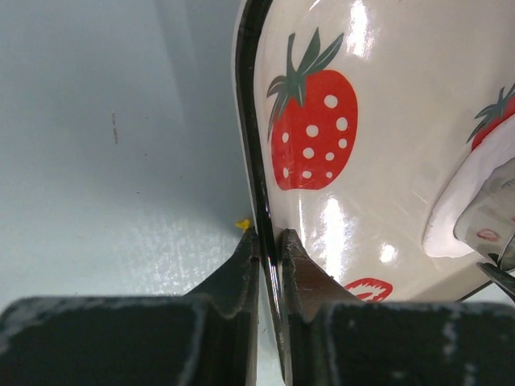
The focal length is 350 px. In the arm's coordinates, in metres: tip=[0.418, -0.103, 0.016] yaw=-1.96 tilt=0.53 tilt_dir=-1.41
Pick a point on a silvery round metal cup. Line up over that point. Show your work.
Silvery round metal cup: pixel (514, 216)
Going straight down, the gripper lands at: (268, 230)
Offset right in the picture ~ 0.137 m
Offset up in the picture ~ -0.020 m, after correcting for the viewing angle (in raw pixels, the point is above the landing spot)
Picture right, in the arm's axes = (cos(yaw), sin(yaw)) = (cos(-1.96), sin(-1.96)) = (-0.379, -0.925)
Picture up, in the arm's axes = (-sin(yaw), cos(yaw)) = (0.925, -0.379)
Move = offset right * picture right + offset up * picture up = 0.137 * (-0.379, -0.925) + (-0.020) * (0.925, -0.379) = (-0.070, -0.119) m
Target = tip + move = (0.418, -0.103) + (-0.070, -0.119) = (0.348, -0.222) m
Distance to move = sqrt((-0.070)**2 + (-0.119)**2) = 0.138 m
Lined up already (within 0.02 m)? 0.138 >= 0.02, so no
